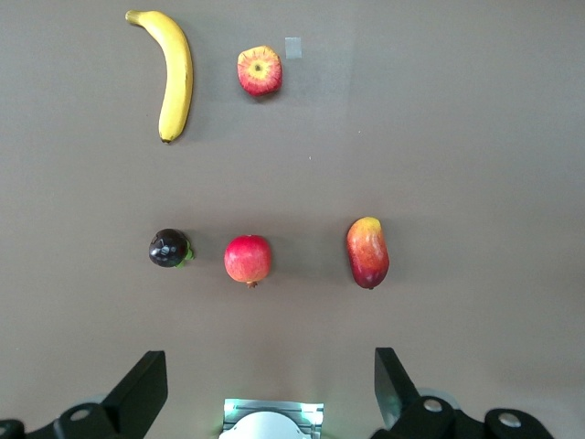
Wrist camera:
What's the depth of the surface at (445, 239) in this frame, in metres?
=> 0.614 metres
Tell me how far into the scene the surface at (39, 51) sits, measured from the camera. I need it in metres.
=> 0.535 metres
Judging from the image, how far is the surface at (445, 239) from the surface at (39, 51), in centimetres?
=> 71.6 centimetres
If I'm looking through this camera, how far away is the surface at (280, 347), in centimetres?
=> 66.4 centimetres
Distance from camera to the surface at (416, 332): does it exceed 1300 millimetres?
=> no
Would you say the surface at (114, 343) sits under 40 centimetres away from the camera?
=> no
